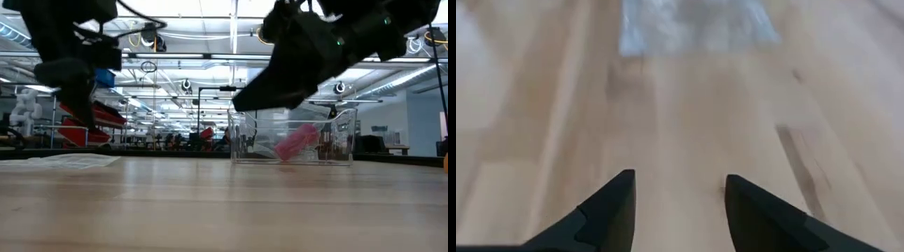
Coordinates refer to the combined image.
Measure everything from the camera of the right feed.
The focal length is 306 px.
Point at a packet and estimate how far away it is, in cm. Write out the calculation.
Position in the image: (694, 7)
Endpoints: (622, 22), (764, 9)
Size in the image = sqrt((764 - 622)**2 + (22 - 9)**2) = 143 px
Actual size ~ 16.3 cm
Depth = focal length * actual size / size in the image = 306 * 16.3 / 143 = 34.9 cm
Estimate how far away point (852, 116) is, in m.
0.240
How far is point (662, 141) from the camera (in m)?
0.231
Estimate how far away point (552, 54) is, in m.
0.309
